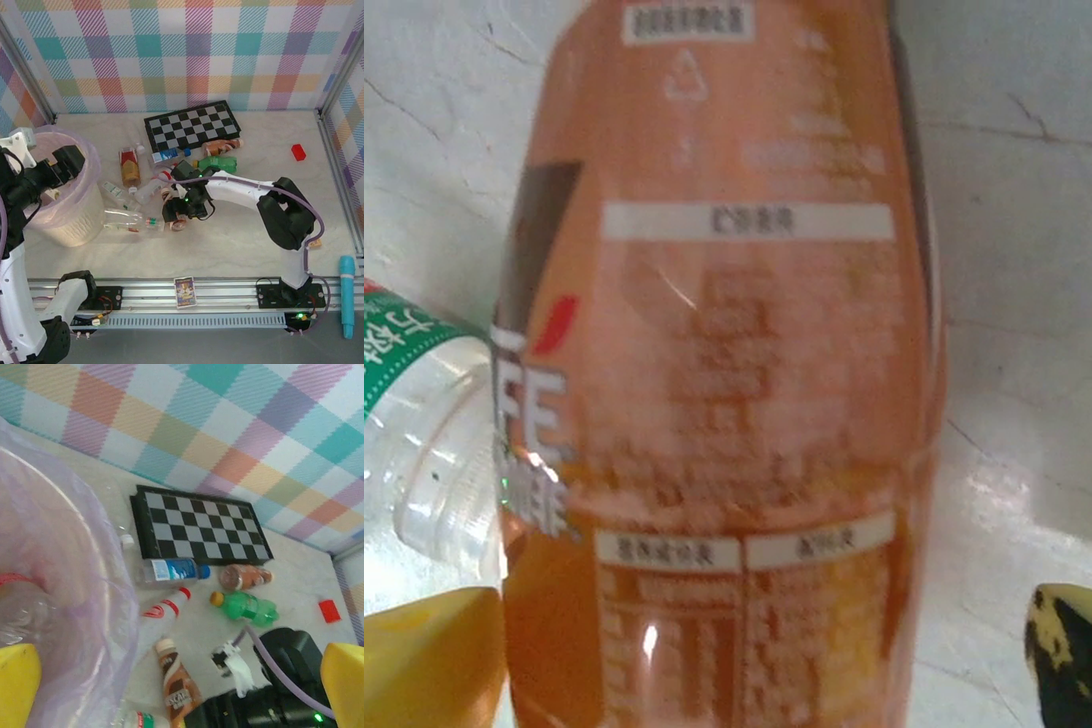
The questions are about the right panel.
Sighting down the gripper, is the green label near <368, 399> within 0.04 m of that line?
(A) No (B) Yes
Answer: A
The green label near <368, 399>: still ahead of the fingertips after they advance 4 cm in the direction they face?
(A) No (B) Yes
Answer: A
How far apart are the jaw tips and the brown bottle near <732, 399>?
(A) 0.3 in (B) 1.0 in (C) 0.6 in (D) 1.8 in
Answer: D
